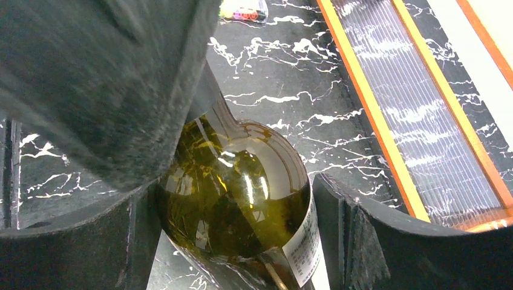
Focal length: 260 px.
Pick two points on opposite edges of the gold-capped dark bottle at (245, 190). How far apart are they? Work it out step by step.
Real size ≈ 6.9 cm
Edges: (184, 255), (290, 144)
Apparent size = √((290 - 184)² + (255 - 144)²) = 153 px
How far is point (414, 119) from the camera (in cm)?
40.8
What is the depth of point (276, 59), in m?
0.376
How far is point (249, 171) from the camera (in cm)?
10.7
